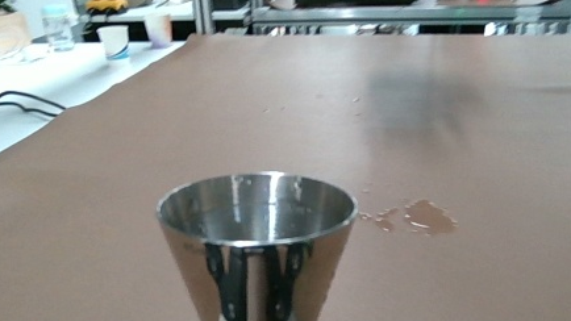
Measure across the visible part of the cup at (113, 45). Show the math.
Actual size ≈ 7.8 cm
Endpoints: (113, 25), (113, 59)
Apparent size = 59 - 25 = 34 px
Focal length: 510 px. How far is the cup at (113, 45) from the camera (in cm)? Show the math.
Distance = focal length × actual size / apparent size = 510 × 7.8 / 34 = 117.0 cm
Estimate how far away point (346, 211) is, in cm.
11.7
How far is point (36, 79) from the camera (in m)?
1.118
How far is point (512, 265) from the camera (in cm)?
43.0
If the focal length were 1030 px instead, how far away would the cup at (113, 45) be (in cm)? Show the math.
Distance = focal length × actual size / apparent size = 1030 × 7.8 / 34 = 236.3 cm
